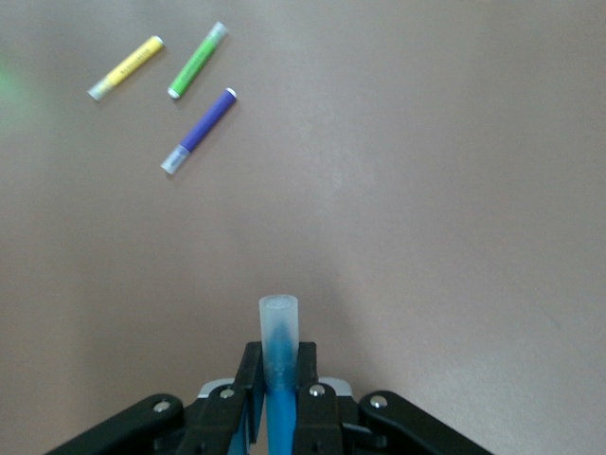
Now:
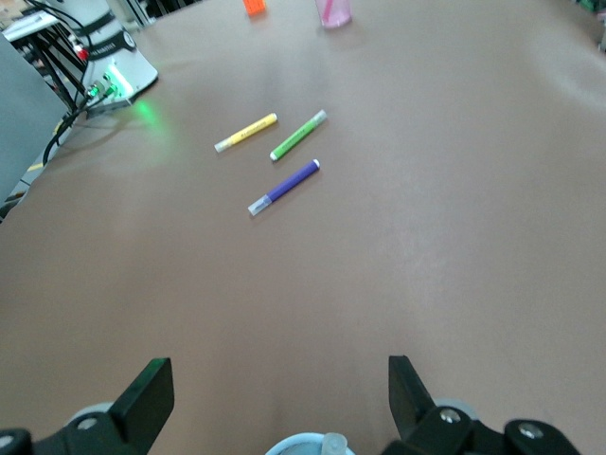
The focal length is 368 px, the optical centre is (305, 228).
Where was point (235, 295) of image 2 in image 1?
[179, 277]
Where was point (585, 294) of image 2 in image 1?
[562, 186]
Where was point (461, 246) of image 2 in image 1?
[426, 161]
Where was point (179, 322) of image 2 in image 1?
[118, 328]
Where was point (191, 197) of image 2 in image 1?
[80, 166]
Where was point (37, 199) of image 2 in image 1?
out of view
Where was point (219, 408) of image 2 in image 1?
hidden
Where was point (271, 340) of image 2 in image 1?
[241, 320]
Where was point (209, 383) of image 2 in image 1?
[182, 390]
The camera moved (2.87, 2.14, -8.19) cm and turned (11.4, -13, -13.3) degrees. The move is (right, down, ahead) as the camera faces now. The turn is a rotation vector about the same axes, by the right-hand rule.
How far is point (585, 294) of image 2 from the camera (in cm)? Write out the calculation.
Match in image 1: (562, 186)
Lens distortion: small
Corrected for the turn = (562, 186) rotated by (-11.4, 13, 13.3) degrees = (712, 344)
Parallax in x = 712 - 585 = 127 px
Pixels from centre = 712 - 305 = 407 px
Depth = (focal length * move right - pixels from centre * move ahead) / parallax = (368 * 2.87 - 407 * (-8.19)) / 127 = (1056.16 - (-3333.33)) / 127 = 4389.49 / 127 = 34.6 cm
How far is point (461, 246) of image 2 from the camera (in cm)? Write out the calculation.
Match in image 1: (426, 161)
Lens distortion: small
Corrected for the turn = (426, 161) rotated by (-11.4, 13, 13.3) degrees = (531, 274)
Parallax in x = 531 - 461 = 70 px
Pixels from centre = 531 - 305 = 226 px
Depth = (focal length * move right - pixels from centre * move ahead) / parallax = (368 * 2.87 - 226 * (-8.19)) / 70 = (1056.16 - (-1850.94)) / 70 = 2907.1 / 70 = 41.5 cm
